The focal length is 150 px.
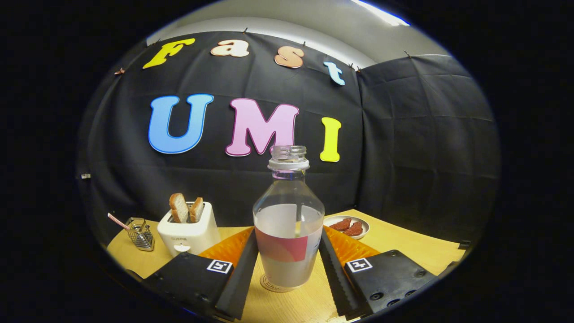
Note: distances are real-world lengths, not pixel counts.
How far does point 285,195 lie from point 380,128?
1152mm

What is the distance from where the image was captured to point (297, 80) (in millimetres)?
735

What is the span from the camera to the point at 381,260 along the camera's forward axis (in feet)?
0.198

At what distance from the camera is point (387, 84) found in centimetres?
85.4

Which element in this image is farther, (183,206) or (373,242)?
(373,242)

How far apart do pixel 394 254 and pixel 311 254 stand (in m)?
0.072

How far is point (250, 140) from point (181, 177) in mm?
355

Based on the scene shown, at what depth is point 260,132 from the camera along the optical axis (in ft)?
2.099

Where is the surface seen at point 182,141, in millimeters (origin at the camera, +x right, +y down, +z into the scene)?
(-447, -119, 470)

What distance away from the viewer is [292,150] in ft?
0.351

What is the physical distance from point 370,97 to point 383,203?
100.9cm

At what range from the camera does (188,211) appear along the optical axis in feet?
1.086

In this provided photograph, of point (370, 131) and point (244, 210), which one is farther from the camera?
point (370, 131)

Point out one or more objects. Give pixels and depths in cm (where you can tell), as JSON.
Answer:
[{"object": "wooden desk", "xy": [403, 246]}, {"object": "round coaster", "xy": [274, 284]}, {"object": "bottle", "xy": [288, 233], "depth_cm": 9.7}]

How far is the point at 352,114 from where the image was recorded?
990 mm

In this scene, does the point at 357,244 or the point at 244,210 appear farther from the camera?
the point at 244,210

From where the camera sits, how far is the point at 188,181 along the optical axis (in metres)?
0.491

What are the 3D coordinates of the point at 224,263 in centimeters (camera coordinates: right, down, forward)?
(-4.3, 7.0, 6.7)
